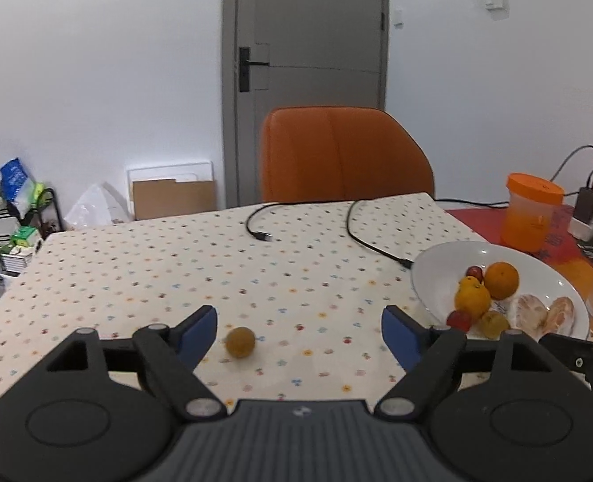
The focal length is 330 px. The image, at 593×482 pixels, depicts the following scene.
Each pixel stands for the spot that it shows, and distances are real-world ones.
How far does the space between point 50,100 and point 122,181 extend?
2.094ft

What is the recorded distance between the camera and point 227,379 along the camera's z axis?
24.3 centimetres

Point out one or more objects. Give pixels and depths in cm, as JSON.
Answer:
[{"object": "yellow-brown fruit", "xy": [240, 341], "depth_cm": 25.9}, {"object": "orange chair", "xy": [345, 154], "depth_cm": 74.4}, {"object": "white plate", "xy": [438, 274], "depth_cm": 34.0}]

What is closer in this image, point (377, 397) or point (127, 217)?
point (377, 397)

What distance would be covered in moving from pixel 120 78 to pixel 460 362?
1784 millimetres

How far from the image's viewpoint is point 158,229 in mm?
476

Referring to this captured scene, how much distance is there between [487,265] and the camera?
1.164 feet

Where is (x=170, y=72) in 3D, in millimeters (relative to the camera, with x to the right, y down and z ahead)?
(-629, -830, 1403)

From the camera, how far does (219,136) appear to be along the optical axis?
1607mm

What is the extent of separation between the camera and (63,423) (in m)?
0.046

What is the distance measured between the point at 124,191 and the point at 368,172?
1.386 m

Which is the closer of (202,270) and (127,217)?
(202,270)

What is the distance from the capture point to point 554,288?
29.5cm

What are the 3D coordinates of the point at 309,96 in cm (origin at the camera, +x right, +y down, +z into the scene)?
(6.6, -74.8, 160.7)

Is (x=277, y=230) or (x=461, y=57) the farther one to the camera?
(x=461, y=57)

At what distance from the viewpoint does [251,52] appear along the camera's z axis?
56.62 inches

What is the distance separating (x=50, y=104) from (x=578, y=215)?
2.145m

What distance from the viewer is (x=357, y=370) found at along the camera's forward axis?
0.252m
